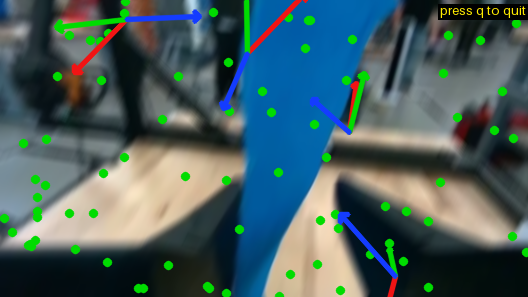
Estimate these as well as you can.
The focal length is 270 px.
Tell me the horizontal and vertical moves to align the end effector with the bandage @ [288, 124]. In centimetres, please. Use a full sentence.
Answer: The in-plane displacement between the gripper axis and the bandage @ [288, 124] amounts to 0.3 centimeters left and 3.4 centimeters up.
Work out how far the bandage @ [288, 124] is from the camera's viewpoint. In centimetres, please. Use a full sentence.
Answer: The z-distance from the camera to the bandage @ [288, 124] is 7.8 centimeters.
